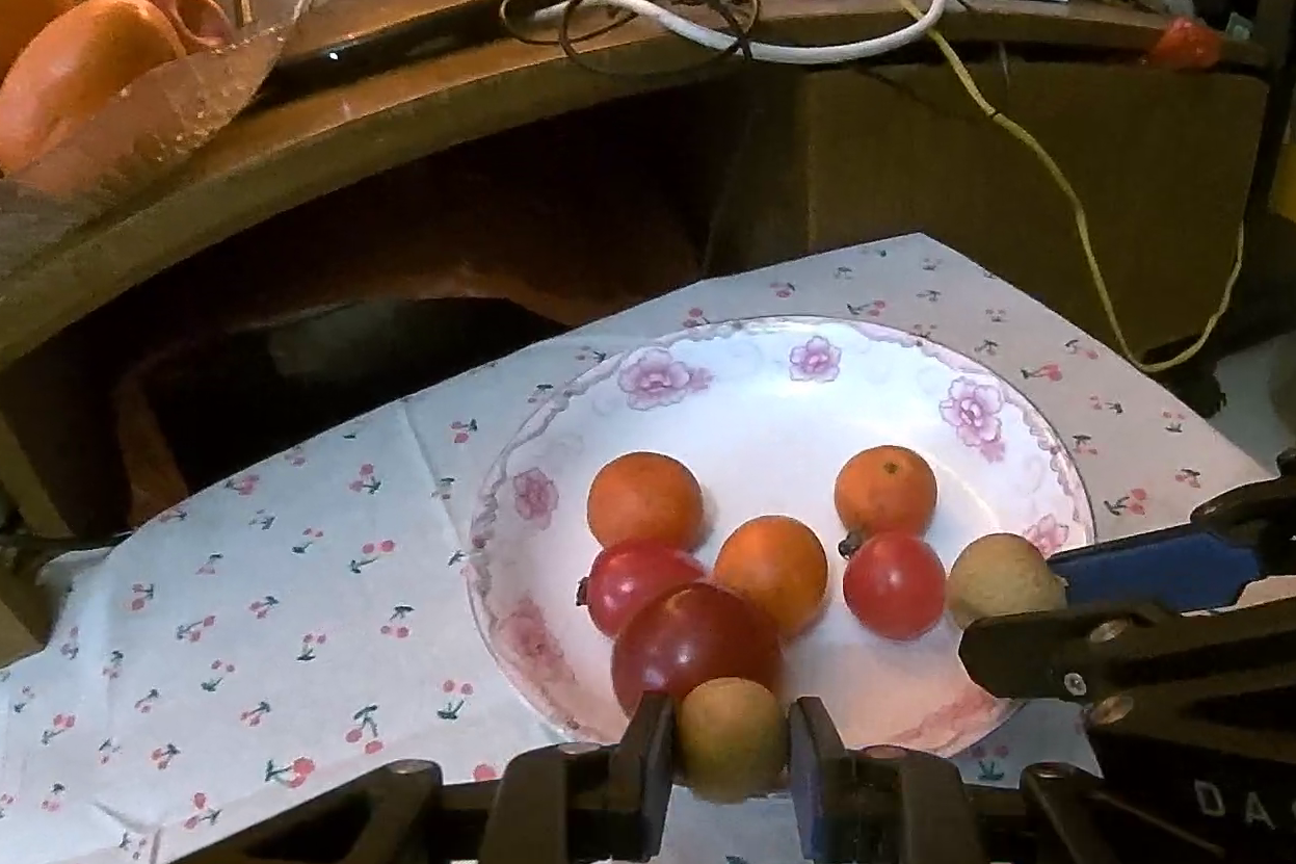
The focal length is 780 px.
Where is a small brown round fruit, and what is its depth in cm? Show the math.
Pixel: (733, 737)
Edge pixels: (728, 678), (738, 802)
Span in pixels = √((738 - 728)² + (802 - 678)²) = 124 px
Real span ≈ 2.5 cm
Depth = focal length × real span / span in pixels = 780 × 2.5 / 124 = 15.7 cm
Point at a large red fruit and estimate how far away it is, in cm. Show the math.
Pixel: (691, 649)
Edge pixels: (613, 650), (775, 629)
Span in pixels = √((775 - 613)² + (650 - 629)²) = 163 px
Real span ≈ 3.9 cm
Depth = focal length × real span / span in pixels = 780 × 3.9 / 163 = 18.7 cm
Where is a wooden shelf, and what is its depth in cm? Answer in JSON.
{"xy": [416, 113], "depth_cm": 24.3}
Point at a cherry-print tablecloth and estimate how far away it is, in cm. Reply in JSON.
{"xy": [260, 560], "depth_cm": 26.4}
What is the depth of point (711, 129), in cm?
42.2
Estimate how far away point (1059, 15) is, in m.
0.366
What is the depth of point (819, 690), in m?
0.210
